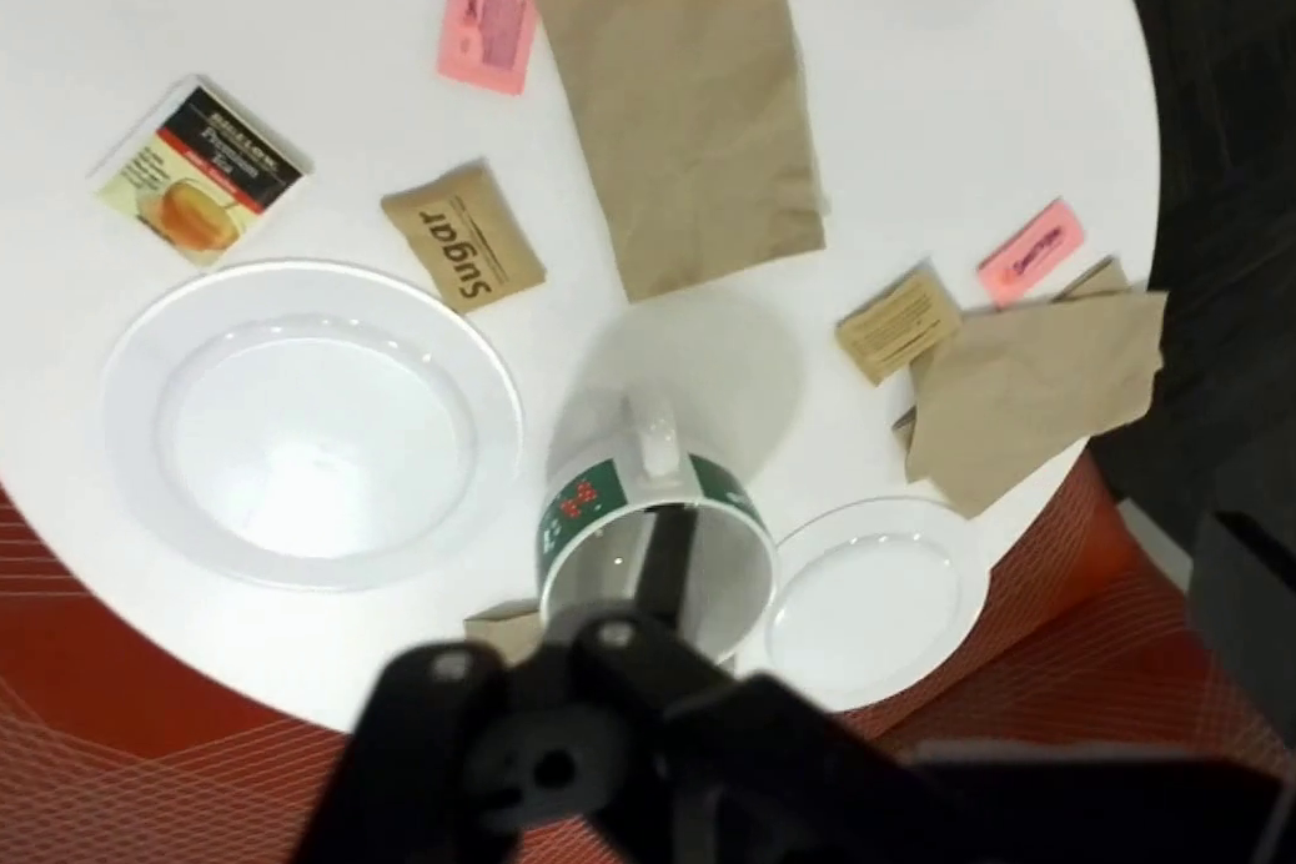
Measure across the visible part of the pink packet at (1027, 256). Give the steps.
Real size ≈ 6.1 cm
Opposite edges: (988, 291), (1074, 217)
Size in pixels = √((1074 - 988)² + (291 - 217)²) = 113 px
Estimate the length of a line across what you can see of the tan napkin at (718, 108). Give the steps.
Real size ≈ 10.4 cm
Opposite edges: (583, 147), (801, 85)
Size in pixels = √((801 - 583)² + (147 - 85)²) = 227 px
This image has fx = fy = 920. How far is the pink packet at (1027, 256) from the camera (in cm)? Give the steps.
Depth = focal length × real size / size in pixels = 920 × 6.1 / 113 = 49.7 cm
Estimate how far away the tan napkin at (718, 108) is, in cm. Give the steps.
Depth = focal length × real size / size in pixels = 920 × 10.4 / 227 = 42.1 cm
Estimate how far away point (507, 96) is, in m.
0.393
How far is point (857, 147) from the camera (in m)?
0.450
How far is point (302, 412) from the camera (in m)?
0.436
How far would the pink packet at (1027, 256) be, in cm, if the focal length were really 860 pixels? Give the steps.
Depth = focal length × real size / size in pixels = 860 × 6.1 / 113 = 46.4 cm
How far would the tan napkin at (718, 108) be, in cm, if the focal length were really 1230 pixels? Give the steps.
Depth = focal length × real size / size in pixels = 1230 × 10.4 / 227 = 56.4 cm
